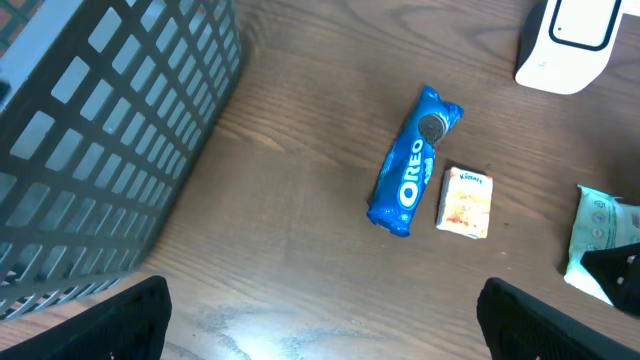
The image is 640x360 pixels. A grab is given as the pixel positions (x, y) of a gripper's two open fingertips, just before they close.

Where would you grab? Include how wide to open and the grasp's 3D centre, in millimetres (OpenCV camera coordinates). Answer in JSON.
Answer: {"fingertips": [[429, 198], [490, 213]], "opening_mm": 76, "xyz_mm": [168, 31, 397]}

